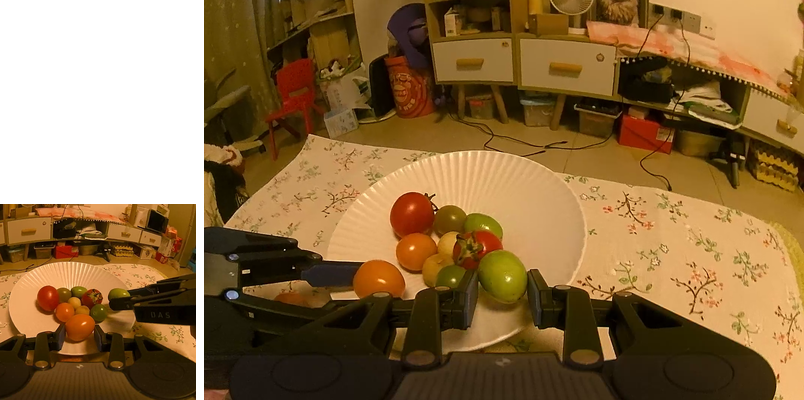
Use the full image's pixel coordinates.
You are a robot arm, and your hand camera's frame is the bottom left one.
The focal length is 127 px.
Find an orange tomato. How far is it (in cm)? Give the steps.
Location: (80, 327)
Endpoints: (68, 337), (90, 316)
Size in pixels = √((90 − 68)² + (337 − 316)²) = 30 px
Actual size ≈ 3.1 cm
Depth = focal length × actual size ÷ size in pixels = 127 × 3.1 ÷ 30 = 13.1 cm
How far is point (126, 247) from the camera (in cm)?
114.3
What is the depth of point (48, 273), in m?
0.219
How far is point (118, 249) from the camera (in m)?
1.120
